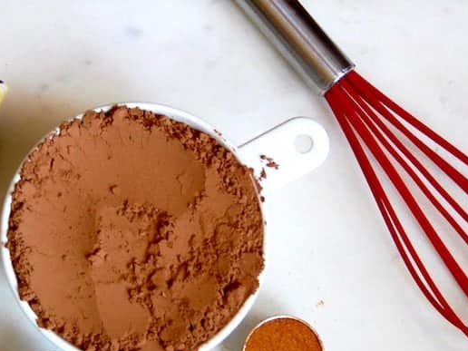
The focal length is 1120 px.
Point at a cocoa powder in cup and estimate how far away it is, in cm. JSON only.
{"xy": [135, 235], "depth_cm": 35.3}
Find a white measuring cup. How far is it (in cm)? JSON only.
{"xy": [245, 154], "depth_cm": 37.6}
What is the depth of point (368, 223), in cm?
41.0
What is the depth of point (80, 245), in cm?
35.3
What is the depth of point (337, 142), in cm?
40.9
